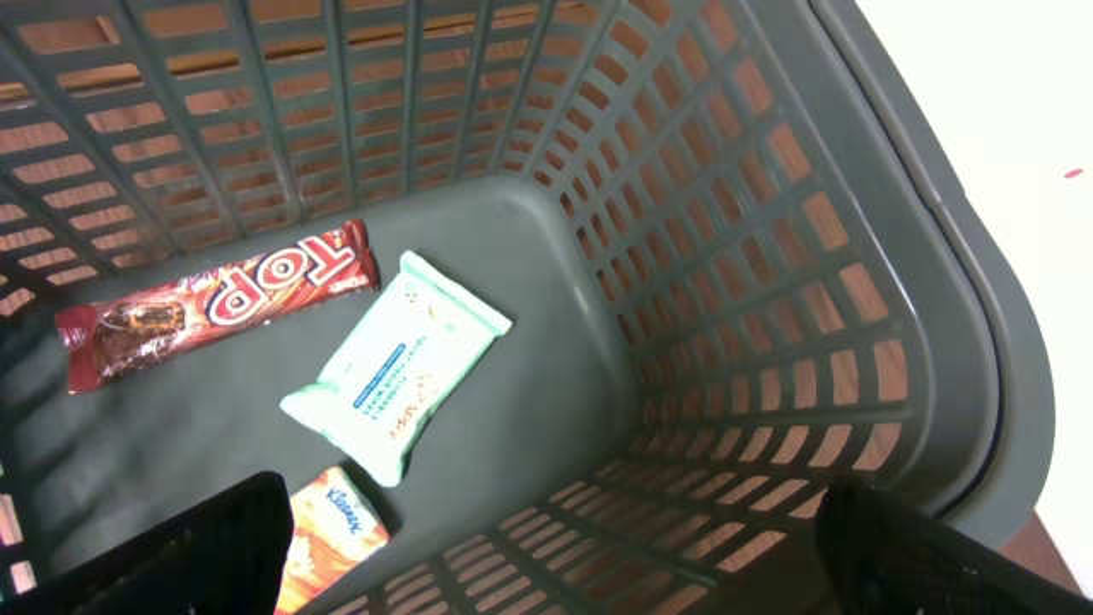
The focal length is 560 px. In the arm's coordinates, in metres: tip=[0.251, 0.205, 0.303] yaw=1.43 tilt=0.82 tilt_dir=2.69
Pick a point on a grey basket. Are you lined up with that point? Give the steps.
Grey basket: pixel (714, 231)
Where the gripper would land if lowered vertically: (406, 489)
Error right in the image ≈ 0.139 m
Error up in the image ≈ 0.136 m
Image right, in the arm's axes = (cos(yaw), sin(yaw)) = (cos(1.43), sin(1.43)) = (0.140, 0.990)
Image up, in the arm's axes = (-sin(yaw), cos(yaw)) = (-0.990, 0.140)
Move = error right · image right + error up · image up = 0.139 · (0.140, 0.990) + 0.136 · (-0.990, 0.140) = (-0.115, 0.157) m
Target = tip + move = (0.251, 0.205) + (-0.115, 0.157) = (0.136, 0.362) m
Length of the move = √((-0.115)² + 0.157²) = 0.195 m
Lined up (within 0.02 m)? 0.195 ≥ 0.02, so no
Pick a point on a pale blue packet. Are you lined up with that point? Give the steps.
Pale blue packet: pixel (415, 344)
Where the gripper would land if lowered vertically: (406, 489)
Error right in the image ≈ -0.004 m
Error up in the image ≈ 0.089 m
Image right, in the arm's axes = (cos(yaw), sin(yaw)) = (cos(1.43), sin(1.43)) = (0.140, 0.990)
Image up, in the arm's axes = (-sin(yaw), cos(yaw)) = (-0.990, 0.140)
Move = error right · image right + error up · image up = -0.004 · (0.140, 0.990) + 0.089 · (-0.990, 0.140) = (-0.089, 0.009) m
Target = tip + move = (0.251, 0.205) + (-0.089, 0.009) = (0.162, 0.214) m
Length of the move = √((-0.089)² + 0.009²) = 0.089 m
Lined up (within 0.02 m)? 0.089 ≥ 0.02, so no
